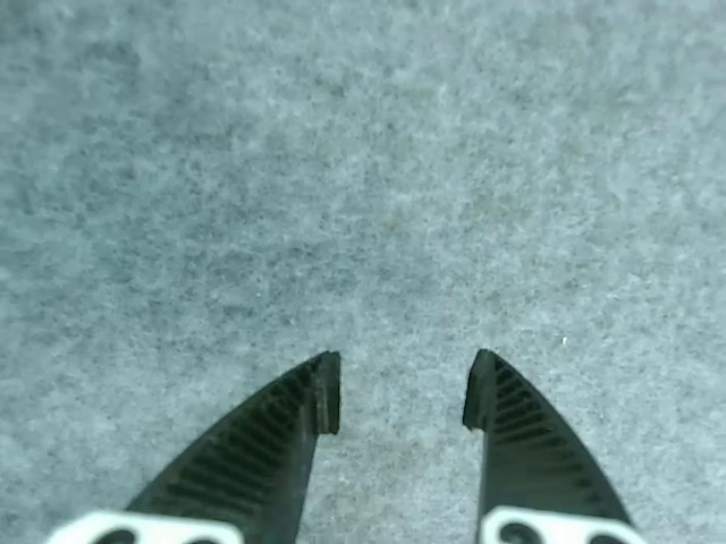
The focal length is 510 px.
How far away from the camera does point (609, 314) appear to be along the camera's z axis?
144mm

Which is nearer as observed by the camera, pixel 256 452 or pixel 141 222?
pixel 256 452

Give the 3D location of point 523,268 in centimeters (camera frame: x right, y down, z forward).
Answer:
(4.1, -0.1, 14.1)

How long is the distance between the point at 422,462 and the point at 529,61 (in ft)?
0.377

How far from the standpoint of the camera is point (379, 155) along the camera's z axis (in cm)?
13.6

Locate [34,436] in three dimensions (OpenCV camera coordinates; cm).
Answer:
(-9.9, 4.8, 14.8)

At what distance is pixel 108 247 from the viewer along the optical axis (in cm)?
13.9

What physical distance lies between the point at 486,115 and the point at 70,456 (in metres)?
0.152

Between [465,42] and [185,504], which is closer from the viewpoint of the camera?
[185,504]

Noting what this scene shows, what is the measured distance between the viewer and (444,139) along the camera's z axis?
135 millimetres

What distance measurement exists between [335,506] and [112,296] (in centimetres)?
8.8

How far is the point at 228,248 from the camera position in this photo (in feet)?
0.457

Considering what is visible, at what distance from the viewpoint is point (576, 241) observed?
0.460ft

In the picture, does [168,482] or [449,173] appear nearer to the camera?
[168,482]

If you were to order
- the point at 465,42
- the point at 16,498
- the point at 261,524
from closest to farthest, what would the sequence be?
the point at 261,524 < the point at 465,42 < the point at 16,498

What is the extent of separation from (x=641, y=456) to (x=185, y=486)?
0.131 m

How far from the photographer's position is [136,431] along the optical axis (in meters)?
0.148

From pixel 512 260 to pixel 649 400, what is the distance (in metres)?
0.059

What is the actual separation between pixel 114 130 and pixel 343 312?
3.02 inches

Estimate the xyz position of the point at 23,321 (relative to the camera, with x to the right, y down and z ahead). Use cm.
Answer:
(-9.8, 1.3, 14.2)

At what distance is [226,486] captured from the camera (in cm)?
8.1

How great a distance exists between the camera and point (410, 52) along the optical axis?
13.1 centimetres

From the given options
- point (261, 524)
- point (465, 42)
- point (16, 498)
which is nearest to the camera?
point (261, 524)
